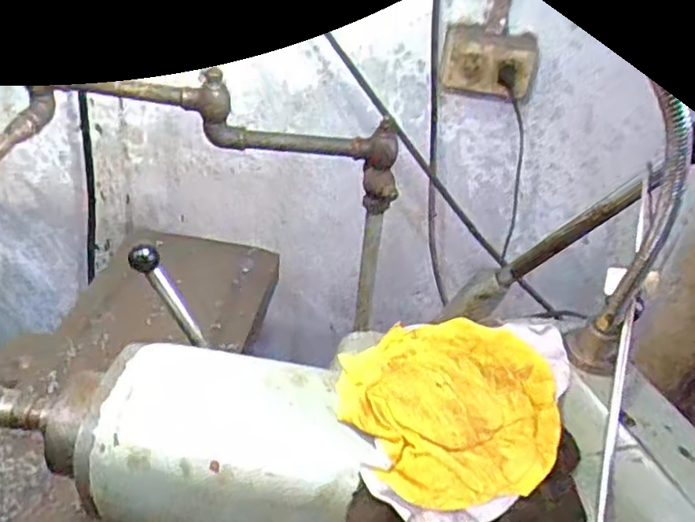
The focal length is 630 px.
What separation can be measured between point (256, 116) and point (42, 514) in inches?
25.34

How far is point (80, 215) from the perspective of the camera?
3.786 ft

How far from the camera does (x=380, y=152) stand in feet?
1.919

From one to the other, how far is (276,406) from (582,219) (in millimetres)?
269

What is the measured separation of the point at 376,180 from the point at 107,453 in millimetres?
333

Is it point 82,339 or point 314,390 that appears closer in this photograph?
point 314,390

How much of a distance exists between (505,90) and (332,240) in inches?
16.95

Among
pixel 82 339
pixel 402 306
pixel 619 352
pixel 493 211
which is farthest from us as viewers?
pixel 402 306

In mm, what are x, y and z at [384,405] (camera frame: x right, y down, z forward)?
(24, 95, 414)

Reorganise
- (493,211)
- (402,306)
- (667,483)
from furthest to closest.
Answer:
(402,306), (493,211), (667,483)

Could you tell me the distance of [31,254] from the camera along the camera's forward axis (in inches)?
48.47

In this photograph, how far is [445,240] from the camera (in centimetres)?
104.2

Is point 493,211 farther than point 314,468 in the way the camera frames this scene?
Yes

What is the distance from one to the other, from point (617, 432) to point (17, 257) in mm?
1181

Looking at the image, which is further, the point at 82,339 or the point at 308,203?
the point at 308,203

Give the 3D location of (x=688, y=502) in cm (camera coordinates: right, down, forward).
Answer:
(19.2, 13.6, 35.4)

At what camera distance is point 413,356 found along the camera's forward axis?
17.98 inches

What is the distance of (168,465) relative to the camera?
1.331 ft

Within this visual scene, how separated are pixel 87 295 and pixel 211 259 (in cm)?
16.1

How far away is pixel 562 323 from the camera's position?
434mm

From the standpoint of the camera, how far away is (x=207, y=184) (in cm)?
108.3

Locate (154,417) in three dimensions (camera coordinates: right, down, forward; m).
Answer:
(-0.129, 0.105, 0.422)

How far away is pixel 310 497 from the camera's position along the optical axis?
0.395 metres
